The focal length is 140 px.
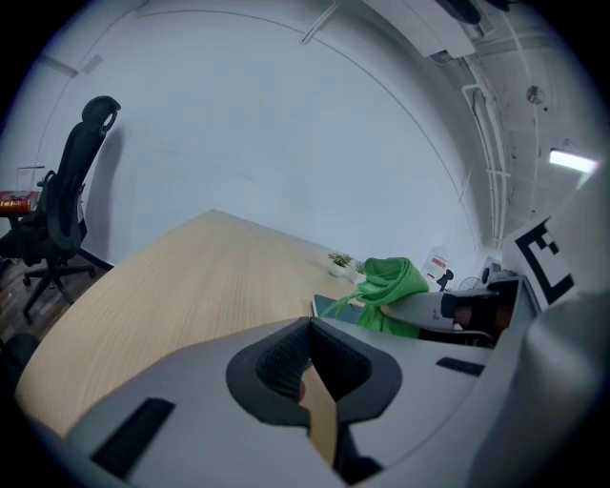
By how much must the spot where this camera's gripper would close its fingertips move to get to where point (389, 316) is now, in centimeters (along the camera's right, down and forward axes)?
(7.8, 2.2, 2.0)

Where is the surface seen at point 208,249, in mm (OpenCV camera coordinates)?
(-246, 10, 318)

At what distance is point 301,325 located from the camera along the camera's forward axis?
0.310 feet

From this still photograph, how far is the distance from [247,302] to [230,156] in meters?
0.821

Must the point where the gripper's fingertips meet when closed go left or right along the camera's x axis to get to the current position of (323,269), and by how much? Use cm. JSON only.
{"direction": "right", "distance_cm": 5.5}

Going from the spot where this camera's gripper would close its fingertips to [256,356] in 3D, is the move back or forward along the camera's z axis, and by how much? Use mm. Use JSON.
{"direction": "back", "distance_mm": 54}

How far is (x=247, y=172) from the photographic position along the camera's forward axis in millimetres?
736

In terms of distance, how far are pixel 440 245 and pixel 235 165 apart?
2.474 meters

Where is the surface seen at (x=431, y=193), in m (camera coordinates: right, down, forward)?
(1.359, -0.576, 1.240)

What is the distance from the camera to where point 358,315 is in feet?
0.932

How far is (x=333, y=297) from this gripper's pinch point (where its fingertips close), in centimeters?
27.4

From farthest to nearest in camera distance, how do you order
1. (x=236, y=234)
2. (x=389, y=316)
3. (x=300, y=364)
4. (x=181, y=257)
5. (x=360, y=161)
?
(x=360, y=161)
(x=236, y=234)
(x=181, y=257)
(x=389, y=316)
(x=300, y=364)

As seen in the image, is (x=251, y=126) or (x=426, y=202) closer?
(x=251, y=126)

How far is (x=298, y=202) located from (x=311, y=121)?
0.530 m

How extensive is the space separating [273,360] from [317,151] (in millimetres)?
993

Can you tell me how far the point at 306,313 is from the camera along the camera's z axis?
0.867 feet

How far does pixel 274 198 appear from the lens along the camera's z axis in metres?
0.826

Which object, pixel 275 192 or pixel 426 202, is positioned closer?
pixel 275 192

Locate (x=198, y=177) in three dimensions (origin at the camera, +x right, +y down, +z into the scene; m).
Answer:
(-0.616, -0.386, 0.662)

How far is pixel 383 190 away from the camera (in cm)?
103.6

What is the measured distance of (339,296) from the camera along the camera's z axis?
382mm

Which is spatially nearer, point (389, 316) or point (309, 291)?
point (389, 316)

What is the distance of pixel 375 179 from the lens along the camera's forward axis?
0.984 m

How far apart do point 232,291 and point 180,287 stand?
0.283 feet

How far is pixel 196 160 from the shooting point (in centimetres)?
62.8

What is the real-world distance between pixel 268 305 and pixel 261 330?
16.9 cm

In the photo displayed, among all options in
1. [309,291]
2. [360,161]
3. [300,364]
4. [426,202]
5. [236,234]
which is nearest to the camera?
[300,364]
